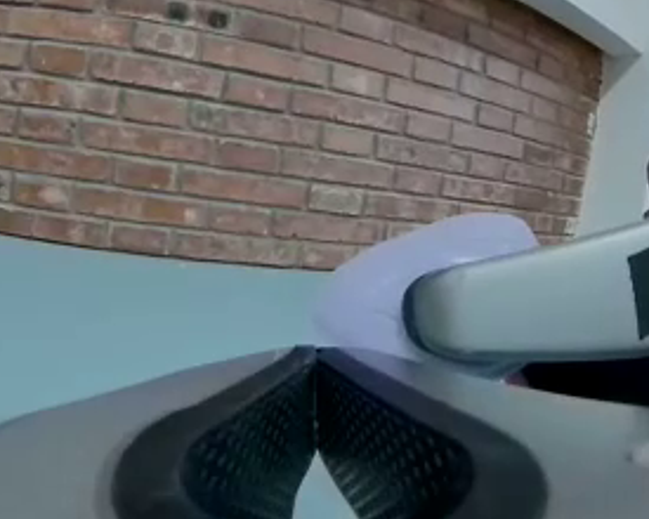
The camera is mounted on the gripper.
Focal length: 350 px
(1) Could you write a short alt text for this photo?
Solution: A dark, textured gripper points over a pale blue surface toward a rounded lavender object, with a brick wall behind.
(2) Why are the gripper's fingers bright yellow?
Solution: They aren't yellow; they're black or dark grey.
(3) I'm checking: the surface at <109, 95> further than 23 cm from the camera? Return a boolean.
Solution: True
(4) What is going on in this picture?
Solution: A gripper with dark fingers is above a light blue surface, near a pale purple object and a whitish-grey cylindrical part that comes in from the right, in front of a brick wall.
